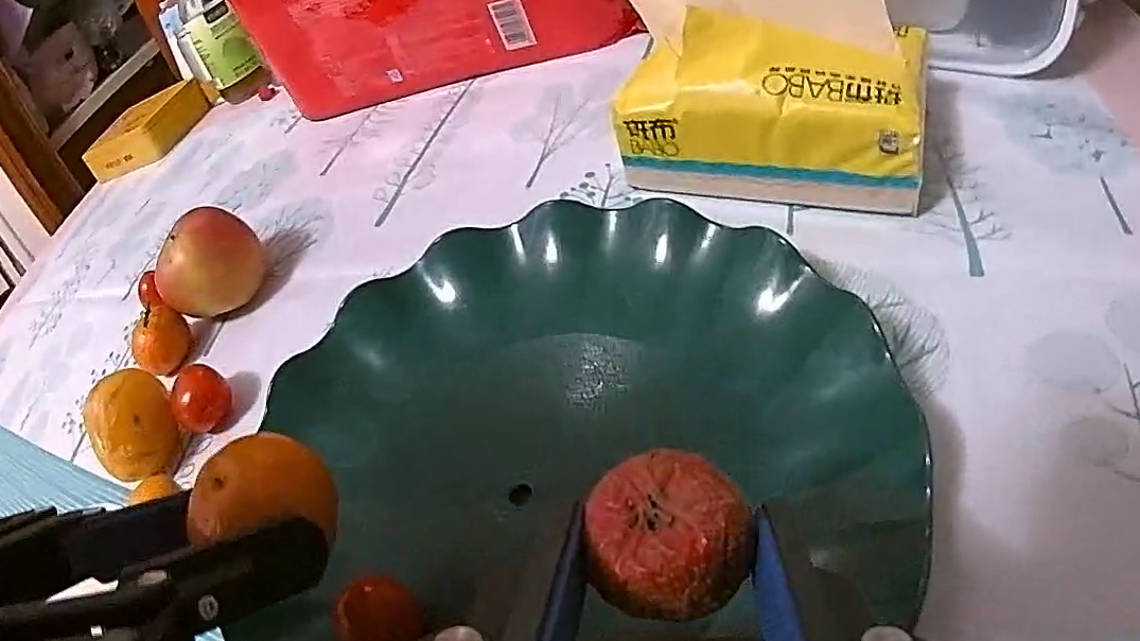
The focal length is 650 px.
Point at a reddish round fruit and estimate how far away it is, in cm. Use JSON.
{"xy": [668, 527], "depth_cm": 10.8}
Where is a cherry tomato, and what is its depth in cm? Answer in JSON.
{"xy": [197, 393], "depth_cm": 24.4}
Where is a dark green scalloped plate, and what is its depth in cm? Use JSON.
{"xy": [468, 393], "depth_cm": 23.7}
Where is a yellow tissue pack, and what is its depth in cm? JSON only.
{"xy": [739, 106], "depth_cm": 24.8}
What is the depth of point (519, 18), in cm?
38.7
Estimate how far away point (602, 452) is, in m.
0.21
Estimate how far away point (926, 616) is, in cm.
16.3
